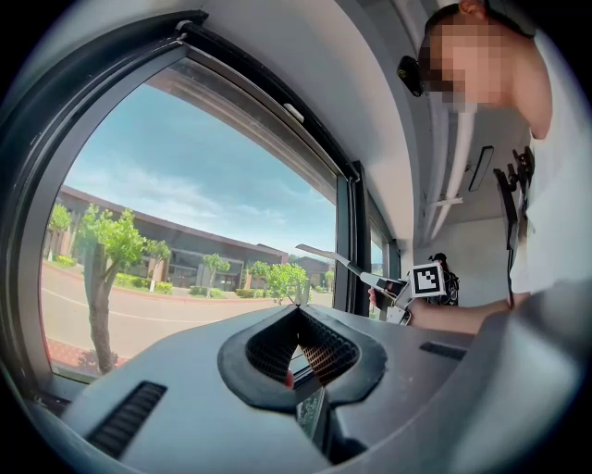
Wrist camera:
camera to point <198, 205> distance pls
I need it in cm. about 25.1 cm
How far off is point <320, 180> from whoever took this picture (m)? about 0.581 m
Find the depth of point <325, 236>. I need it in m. about 0.560 m
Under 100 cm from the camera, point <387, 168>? yes
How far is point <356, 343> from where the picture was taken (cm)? about 5.5 cm
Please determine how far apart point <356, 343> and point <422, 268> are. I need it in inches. about 11.2 in
